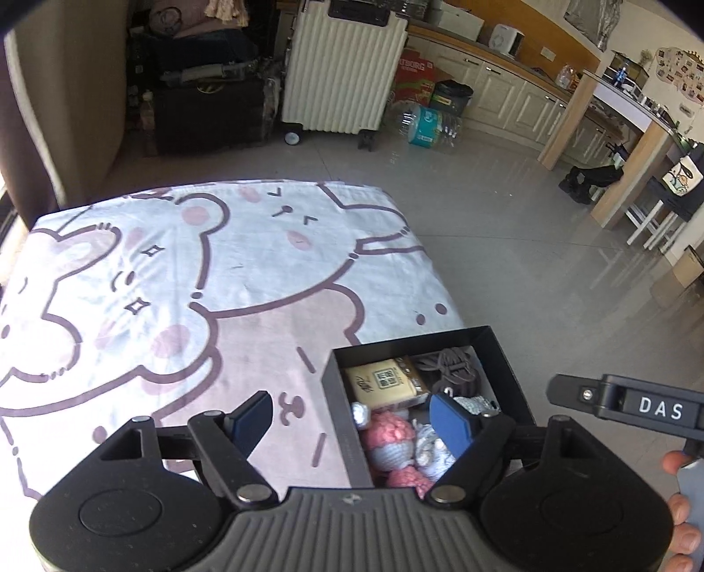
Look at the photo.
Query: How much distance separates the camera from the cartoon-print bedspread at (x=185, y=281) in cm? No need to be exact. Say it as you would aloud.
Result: forty centimetres
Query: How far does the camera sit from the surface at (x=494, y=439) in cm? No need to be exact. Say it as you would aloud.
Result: eight centimetres
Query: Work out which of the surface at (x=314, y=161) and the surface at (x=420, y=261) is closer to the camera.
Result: the surface at (x=420, y=261)
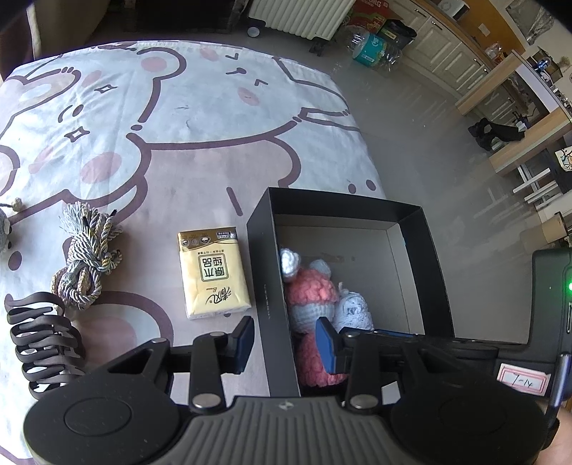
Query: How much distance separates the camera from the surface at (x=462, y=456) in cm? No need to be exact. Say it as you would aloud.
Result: four centimetres
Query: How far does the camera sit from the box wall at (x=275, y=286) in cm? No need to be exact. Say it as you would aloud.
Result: twenty centimetres
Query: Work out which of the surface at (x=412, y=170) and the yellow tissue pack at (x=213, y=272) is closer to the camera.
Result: the yellow tissue pack at (x=213, y=272)
